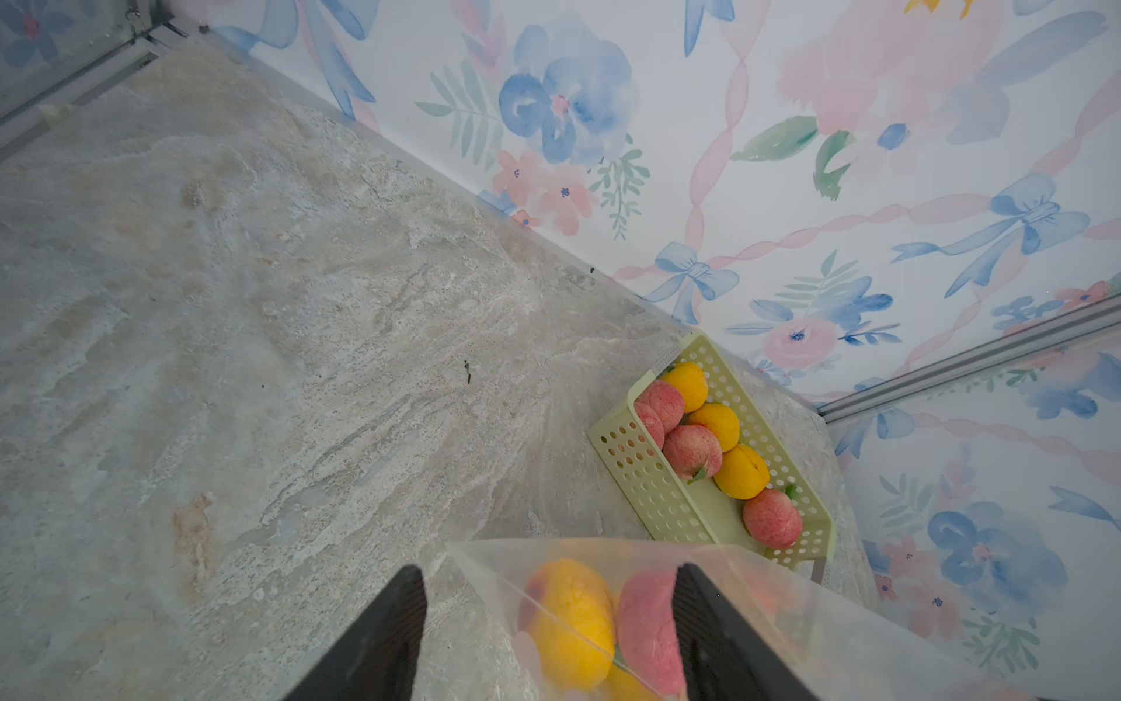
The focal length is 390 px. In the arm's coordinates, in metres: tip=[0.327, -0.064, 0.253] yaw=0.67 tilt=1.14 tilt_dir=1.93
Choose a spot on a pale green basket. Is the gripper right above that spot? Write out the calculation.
Pale green basket: at (683, 512)
Spot straight below the gripper: (359, 613)
Offset right in the picture ≈ 0.266 m
Offset up in the picture ≈ 0.080 m
Picture right, in the arm's axes = (cos(yaw), sin(yaw)) = (cos(0.67), sin(0.67)) = (0.784, 0.621)
Picture up, in the arm's axes = (-sin(yaw), cos(yaw)) = (-0.621, 0.784)
Move = offset right * picture right + offset up * picture up = 0.266 * (0.784, 0.621) + 0.080 * (-0.621, 0.784) = (0.159, 0.228) m
Goal = tip + move = (0.327, -0.064) + (0.159, 0.228) = (0.486, 0.164) m
Distance to move = sqrt(0.159^2 + 0.228^2) = 0.278 m
Lined up (within 0.02 m)? 0.278 >= 0.02, so no
